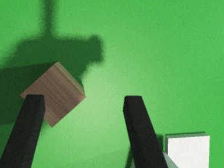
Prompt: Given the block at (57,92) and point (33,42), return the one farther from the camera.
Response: point (33,42)

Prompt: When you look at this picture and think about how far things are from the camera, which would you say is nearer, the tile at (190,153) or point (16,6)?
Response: point (16,6)

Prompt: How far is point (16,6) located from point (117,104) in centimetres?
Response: 16.9

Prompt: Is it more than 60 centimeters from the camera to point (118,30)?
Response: no

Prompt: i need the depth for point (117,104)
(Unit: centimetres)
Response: 27.3

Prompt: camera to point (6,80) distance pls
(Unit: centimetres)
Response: 24.5

